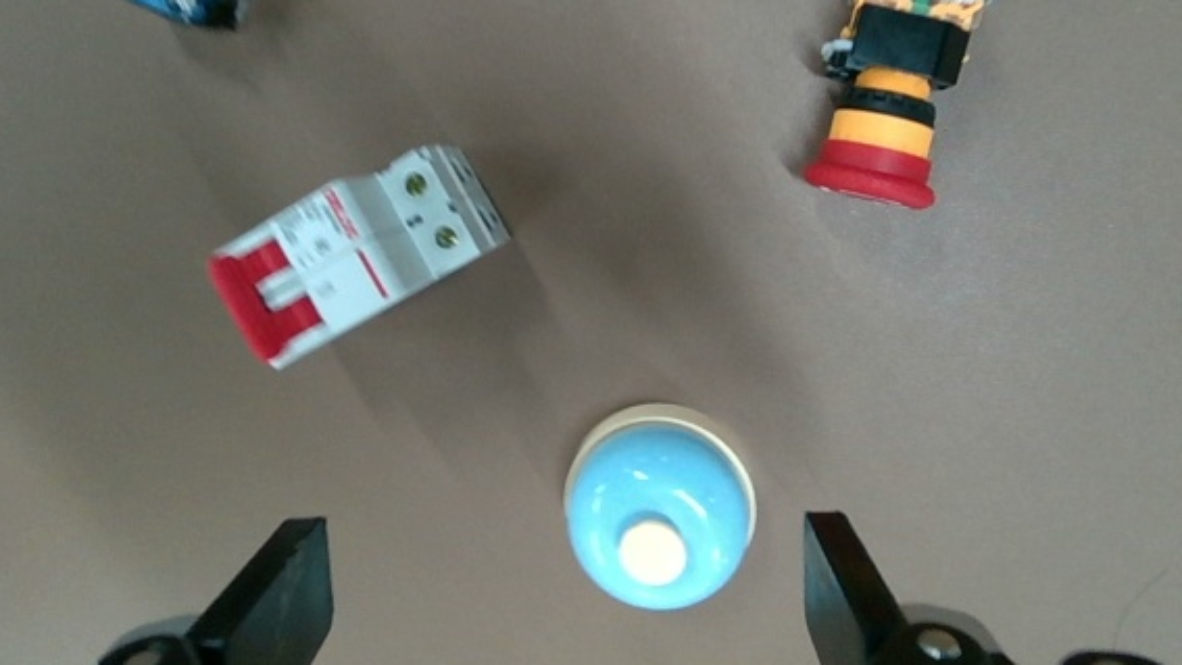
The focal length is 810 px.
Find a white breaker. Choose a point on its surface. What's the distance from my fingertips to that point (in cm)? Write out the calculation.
Where the fingertips would meet: at (566, 528), depth ≈ 16.4 cm
White breaker: at (367, 240), depth ≈ 21.4 cm
Ahead = object depth - fingertip depth = 21.4 - 16.4 = 5.0 cm
Right of the fingertips ≈ -5.6 cm
Down from the fingertips ≈ -5.8 cm
Straight-line distance = sqrt(ahead^2 + right^2 + down^2) = sqrt(5.0^2 + (-5.6)^2 + (-5.8)^2) = 9.5 cm
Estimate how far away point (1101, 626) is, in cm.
26.5
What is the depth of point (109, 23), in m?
0.283
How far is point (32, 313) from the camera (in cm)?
30.2
